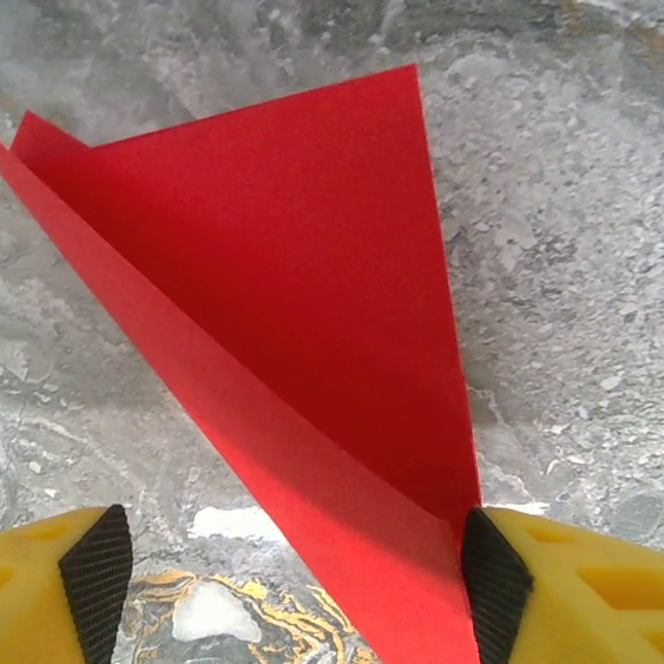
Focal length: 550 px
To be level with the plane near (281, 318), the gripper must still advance 2.7 cm.
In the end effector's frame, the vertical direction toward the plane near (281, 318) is up.
